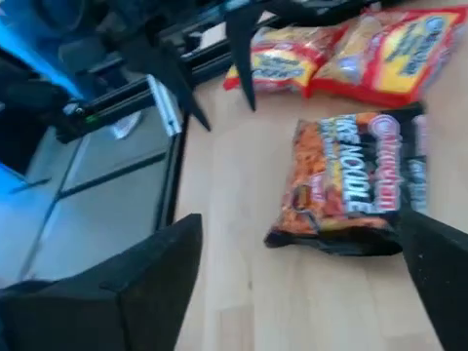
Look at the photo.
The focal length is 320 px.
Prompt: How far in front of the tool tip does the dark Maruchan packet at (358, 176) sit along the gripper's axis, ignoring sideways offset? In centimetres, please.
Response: 12.7

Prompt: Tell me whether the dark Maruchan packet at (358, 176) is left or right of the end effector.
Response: right

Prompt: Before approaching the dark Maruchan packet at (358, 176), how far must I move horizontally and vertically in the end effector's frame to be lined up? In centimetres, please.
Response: right by 5.6; down by 2.9

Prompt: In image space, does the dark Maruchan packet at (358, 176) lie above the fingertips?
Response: yes

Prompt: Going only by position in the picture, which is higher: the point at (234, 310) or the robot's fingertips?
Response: the robot's fingertips

